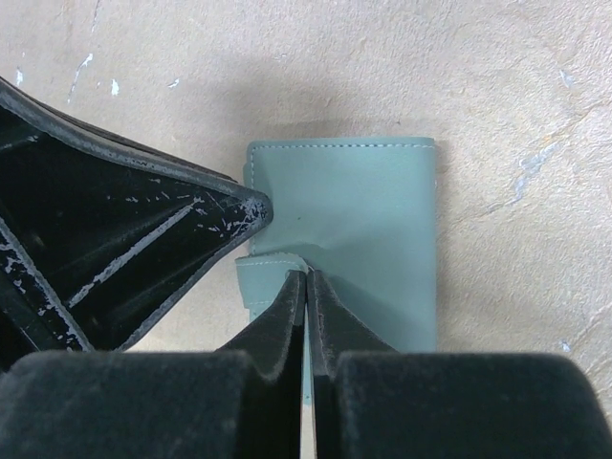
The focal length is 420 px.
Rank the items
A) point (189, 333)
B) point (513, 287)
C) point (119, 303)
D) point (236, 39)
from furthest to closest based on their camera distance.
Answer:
point (189, 333) > point (236, 39) > point (513, 287) > point (119, 303)

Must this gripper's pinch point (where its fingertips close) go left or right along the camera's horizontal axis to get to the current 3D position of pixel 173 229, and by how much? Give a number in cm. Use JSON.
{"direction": "left", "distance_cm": 4.2}

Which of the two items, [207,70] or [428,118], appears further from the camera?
[207,70]

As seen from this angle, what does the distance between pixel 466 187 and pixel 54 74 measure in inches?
8.35

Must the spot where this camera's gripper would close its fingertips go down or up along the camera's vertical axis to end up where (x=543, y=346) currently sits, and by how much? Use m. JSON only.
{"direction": "down", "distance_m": 0.024}

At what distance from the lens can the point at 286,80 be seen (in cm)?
16.7

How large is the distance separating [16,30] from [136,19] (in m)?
0.09

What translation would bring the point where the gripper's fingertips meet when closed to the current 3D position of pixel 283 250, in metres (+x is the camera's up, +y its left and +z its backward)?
(0.010, 0.009, -0.009)

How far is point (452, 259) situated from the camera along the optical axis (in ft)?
0.50

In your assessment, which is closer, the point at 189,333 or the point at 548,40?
the point at 548,40

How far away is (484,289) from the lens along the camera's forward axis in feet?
0.49

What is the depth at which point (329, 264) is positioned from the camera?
153 millimetres

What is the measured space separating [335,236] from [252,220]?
0.03 meters

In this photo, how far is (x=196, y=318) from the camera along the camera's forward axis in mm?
209

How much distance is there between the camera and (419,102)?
14.8 centimetres

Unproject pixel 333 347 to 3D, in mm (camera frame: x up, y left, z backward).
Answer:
(-23, -5, -80)

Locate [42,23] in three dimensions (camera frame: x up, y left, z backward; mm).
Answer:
(106, 136, -216)

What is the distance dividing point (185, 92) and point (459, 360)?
182 mm

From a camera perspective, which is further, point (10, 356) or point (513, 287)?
point (513, 287)

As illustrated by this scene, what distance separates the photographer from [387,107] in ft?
0.50

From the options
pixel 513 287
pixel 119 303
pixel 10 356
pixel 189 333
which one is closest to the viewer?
pixel 10 356

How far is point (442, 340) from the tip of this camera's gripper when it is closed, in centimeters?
5.9

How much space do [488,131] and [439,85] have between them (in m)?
0.02

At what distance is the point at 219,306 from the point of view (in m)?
0.20

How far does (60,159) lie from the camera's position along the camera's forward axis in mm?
99

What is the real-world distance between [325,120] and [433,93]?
41 millimetres

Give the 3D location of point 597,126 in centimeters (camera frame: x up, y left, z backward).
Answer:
(3.2, -9.1, -12.8)
